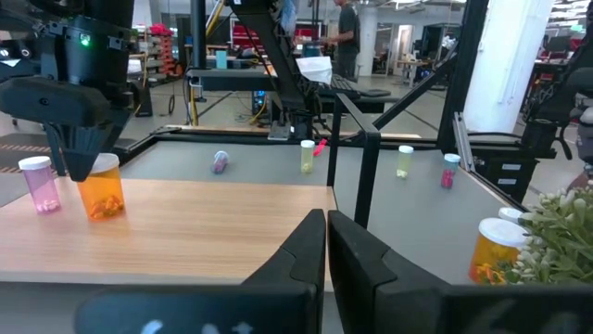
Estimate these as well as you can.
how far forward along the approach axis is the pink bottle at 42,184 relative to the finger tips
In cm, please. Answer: About 22.2 centimetres.
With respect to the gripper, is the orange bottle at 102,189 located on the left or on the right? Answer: Pretty sure it's left.
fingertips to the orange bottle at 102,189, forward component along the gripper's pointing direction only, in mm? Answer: Still 216 millimetres.
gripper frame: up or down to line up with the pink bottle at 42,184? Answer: Shift down.
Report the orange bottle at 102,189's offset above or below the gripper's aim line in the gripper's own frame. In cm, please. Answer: The gripper should go 8.3 centimetres down.
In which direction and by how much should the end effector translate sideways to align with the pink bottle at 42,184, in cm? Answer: Probably 31.1 centimetres to the left.
